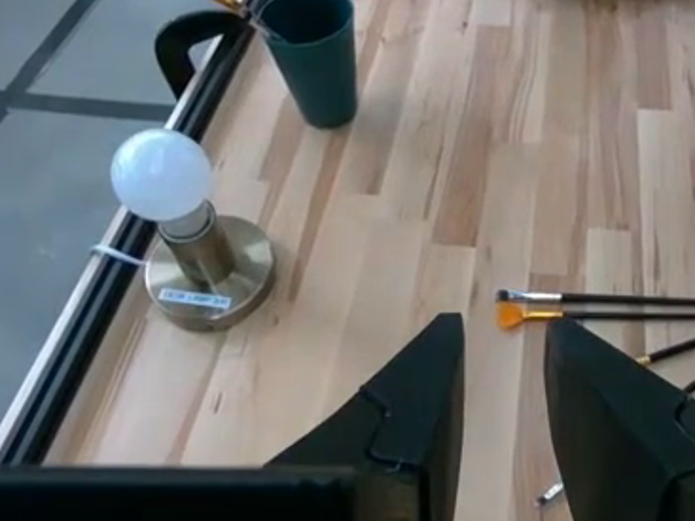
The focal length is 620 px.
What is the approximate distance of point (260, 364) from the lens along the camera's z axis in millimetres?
468

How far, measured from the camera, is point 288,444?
1.413 ft

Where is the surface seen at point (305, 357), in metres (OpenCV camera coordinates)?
(-0.028, 0.071, 0.464)

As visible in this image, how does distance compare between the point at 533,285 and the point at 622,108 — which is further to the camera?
the point at 622,108

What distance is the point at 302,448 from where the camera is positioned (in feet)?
0.219

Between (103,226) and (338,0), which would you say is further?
(103,226)

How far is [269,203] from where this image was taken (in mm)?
552

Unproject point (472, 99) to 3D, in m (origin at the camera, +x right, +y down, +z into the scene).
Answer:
(0.122, -0.157, 0.582)

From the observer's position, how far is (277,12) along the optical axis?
53.9cm

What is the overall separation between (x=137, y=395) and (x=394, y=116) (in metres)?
0.326

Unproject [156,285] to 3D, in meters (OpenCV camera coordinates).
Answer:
(-0.142, 0.018, 0.496)

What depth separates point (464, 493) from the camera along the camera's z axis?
389mm

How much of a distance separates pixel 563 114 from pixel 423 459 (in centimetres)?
55.1

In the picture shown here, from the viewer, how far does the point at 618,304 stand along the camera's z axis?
17.19 inches

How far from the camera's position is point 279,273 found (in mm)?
509

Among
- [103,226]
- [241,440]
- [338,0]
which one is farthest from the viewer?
[103,226]

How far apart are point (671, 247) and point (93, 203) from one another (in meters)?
1.636

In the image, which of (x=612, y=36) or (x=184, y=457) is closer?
(x=184, y=457)

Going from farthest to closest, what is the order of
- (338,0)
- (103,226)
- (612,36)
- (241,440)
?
1. (103,226)
2. (612,36)
3. (338,0)
4. (241,440)

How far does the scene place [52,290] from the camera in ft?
5.394

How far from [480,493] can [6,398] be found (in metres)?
1.394

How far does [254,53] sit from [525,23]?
29.2 cm

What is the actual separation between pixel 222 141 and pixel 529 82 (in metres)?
0.302
